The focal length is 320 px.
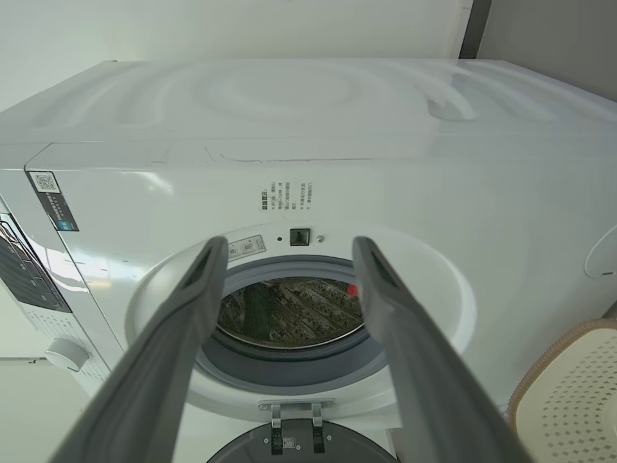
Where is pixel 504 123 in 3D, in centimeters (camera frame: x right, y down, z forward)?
(21.7, -12.0, 36.1)

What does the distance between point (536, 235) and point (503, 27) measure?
1.919 ft

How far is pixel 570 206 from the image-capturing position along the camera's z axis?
33.6 cm

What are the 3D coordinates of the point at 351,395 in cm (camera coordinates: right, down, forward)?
(7.9, 30.5, 59.9)

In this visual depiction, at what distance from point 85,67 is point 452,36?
0.856 meters

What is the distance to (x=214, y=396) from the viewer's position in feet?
1.834

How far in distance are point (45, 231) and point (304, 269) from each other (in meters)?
0.271

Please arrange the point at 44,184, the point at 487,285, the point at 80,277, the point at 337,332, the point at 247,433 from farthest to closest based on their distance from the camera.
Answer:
the point at 337,332
the point at 247,433
the point at 487,285
the point at 80,277
the point at 44,184

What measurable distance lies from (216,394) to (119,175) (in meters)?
0.452

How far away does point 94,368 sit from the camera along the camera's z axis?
0.453 meters

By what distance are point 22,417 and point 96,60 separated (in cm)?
126.0

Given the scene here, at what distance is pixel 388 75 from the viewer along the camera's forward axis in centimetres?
55.8

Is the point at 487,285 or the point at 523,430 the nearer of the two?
the point at 487,285

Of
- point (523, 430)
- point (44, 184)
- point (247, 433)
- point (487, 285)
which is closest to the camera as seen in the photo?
point (44, 184)

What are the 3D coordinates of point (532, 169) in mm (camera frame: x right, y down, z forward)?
(207, -58, 303)

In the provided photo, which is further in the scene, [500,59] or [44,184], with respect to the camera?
[500,59]

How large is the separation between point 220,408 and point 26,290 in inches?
15.03

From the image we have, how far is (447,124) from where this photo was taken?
35.3cm

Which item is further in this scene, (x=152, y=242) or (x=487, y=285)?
(x=487, y=285)

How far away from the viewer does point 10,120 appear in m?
0.325

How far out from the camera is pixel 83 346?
41.8cm

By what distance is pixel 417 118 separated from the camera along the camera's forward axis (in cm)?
36.6

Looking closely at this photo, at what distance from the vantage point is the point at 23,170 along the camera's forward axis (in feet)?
0.814
